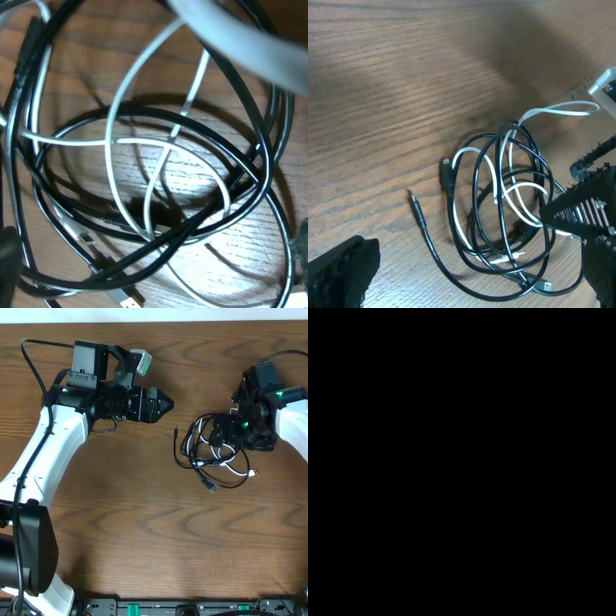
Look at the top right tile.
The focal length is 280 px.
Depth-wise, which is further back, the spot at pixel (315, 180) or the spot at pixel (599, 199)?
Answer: spot at pixel (315, 180)
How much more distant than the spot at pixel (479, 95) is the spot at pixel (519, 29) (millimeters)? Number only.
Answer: 57
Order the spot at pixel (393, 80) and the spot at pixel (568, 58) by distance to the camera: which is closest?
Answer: spot at pixel (393, 80)
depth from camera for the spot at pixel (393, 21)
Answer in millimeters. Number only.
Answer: 290
